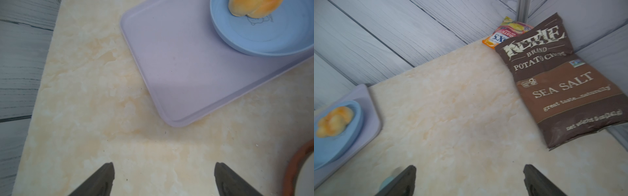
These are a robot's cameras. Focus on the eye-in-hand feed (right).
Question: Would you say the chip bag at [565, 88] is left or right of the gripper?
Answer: Pretty sure it's right.

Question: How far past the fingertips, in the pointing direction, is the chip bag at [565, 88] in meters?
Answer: Around 0.141 m to go.

